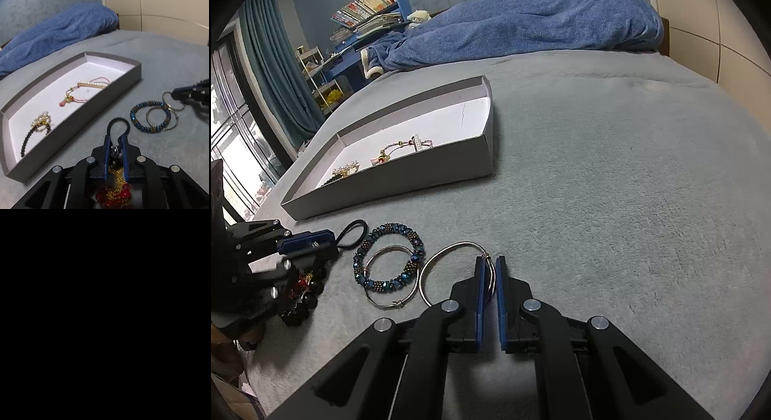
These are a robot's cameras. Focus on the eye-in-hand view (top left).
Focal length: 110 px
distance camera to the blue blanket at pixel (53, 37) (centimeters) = 71.0
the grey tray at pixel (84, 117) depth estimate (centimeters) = 14.4
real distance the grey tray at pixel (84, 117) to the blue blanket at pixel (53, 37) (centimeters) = 89.3
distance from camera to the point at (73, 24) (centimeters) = 76.9
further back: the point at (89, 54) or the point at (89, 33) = point at (89, 33)
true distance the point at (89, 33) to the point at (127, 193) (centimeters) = 98.8
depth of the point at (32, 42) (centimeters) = 65.5
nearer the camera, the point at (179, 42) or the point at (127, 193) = point at (127, 193)
